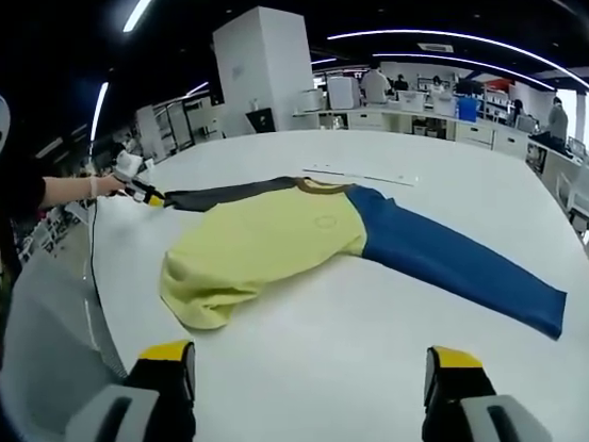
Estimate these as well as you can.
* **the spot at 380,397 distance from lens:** 5.1 in
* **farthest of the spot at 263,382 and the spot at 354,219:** the spot at 354,219
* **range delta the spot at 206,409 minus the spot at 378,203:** -8.7 in
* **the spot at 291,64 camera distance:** 110.0 in
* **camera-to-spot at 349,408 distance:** 5.1 in
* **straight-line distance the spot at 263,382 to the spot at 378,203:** 12.5 in
